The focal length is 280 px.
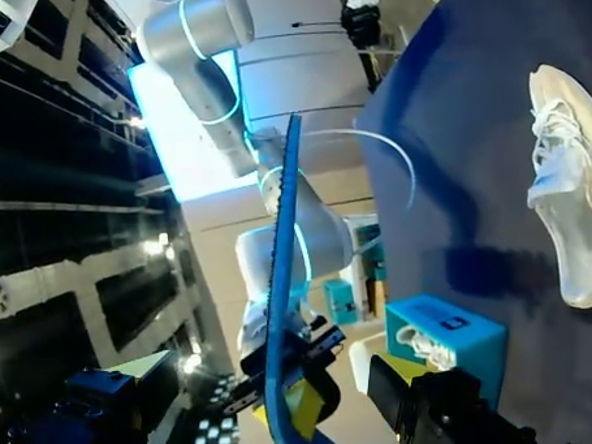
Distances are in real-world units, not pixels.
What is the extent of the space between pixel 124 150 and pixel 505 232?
677.4cm

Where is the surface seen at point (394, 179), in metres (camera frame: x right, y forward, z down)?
(0.317, 0.838, -0.142)

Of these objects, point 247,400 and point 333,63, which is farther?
point 333,63

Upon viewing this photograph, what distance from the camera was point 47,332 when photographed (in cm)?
254.5

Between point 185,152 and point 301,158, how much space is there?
0.908m

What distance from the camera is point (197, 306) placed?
20.912 feet

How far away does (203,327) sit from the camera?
6416 millimetres

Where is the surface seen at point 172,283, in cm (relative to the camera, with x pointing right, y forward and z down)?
(-308.2, 625.8, 148.7)

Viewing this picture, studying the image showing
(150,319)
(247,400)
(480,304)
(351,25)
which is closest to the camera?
(247,400)

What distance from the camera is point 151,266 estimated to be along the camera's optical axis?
5.632 meters

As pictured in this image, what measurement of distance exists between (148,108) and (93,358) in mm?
4283

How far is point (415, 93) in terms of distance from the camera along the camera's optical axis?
0.590 meters

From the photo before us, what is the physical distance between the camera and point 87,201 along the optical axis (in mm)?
4027

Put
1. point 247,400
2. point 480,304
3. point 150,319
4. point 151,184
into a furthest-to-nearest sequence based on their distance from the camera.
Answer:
point 151,184, point 150,319, point 480,304, point 247,400

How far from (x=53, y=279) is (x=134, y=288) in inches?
80.24

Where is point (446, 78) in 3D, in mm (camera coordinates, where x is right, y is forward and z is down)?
(315, 453, -304)

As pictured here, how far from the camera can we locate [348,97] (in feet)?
7.128

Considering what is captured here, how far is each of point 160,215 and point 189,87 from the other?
6.732 metres

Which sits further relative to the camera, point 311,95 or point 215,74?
point 311,95

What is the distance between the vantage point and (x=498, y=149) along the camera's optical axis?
0.373 metres

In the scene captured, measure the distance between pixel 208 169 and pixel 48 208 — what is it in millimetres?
3633

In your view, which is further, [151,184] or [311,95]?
[151,184]

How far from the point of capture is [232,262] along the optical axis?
2377mm
